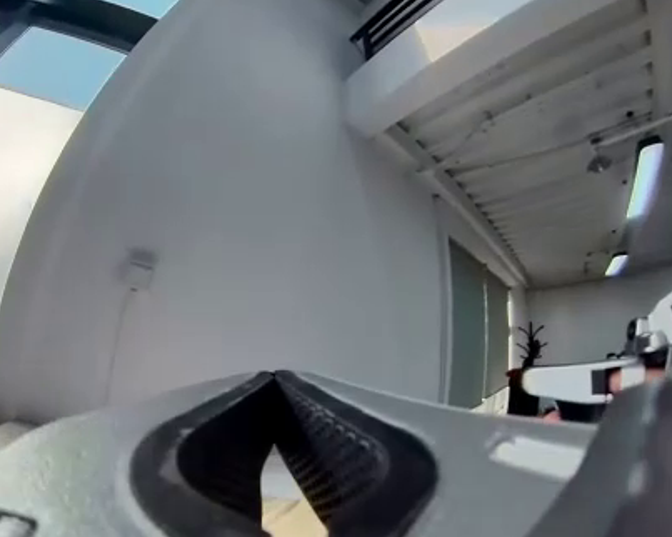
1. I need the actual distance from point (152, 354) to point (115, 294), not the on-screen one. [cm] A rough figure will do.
21 centimetres
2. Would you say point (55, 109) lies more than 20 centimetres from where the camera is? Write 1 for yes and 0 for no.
1
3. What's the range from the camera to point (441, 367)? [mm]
1841 millimetres
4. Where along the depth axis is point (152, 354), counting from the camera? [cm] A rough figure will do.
60 centimetres
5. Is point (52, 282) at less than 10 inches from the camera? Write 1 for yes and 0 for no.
0
